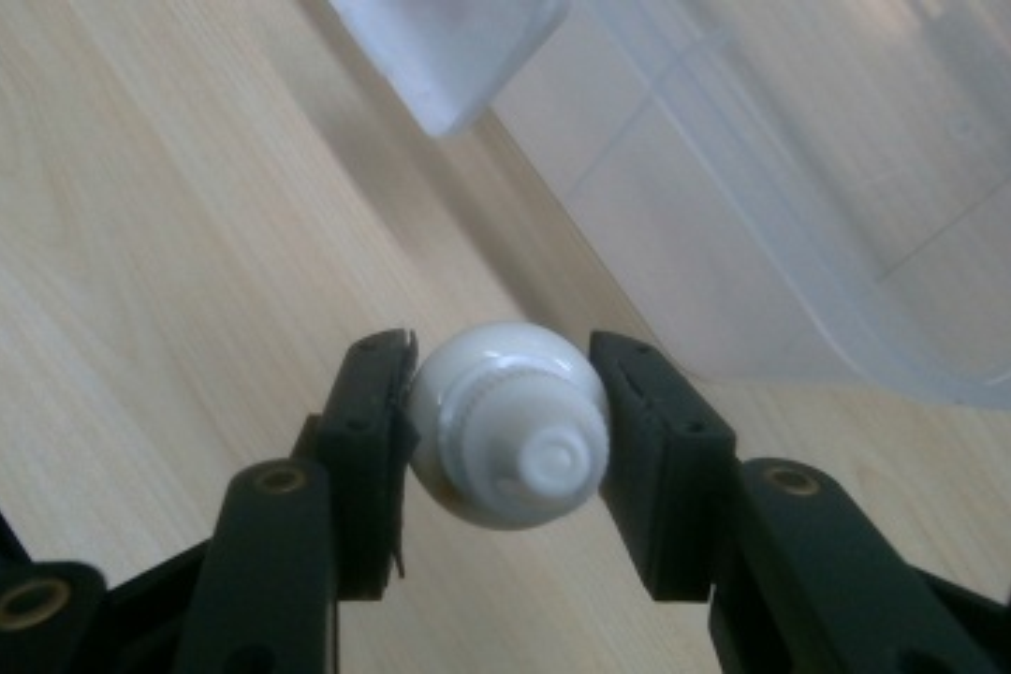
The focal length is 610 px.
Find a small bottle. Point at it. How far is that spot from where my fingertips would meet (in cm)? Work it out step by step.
Where the fingertips would meet: at (488, 372), depth ≈ 11.2 cm
Small bottle: at (509, 414), depth ≈ 7.7 cm
Ahead = object depth − fingertip depth = 7.7 − 11.2 = -3.5 cm
Right of the fingertips ≈ 0.0 cm
Down from the fingertips ≈ 0.3 cm
Straight-line distance = √(ahead² + right² + down²) = √((-3.5)² + 0.0² + 0.3²) = 3.5 cm
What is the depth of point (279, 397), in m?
0.207
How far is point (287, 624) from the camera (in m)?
0.050
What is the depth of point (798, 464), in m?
0.072
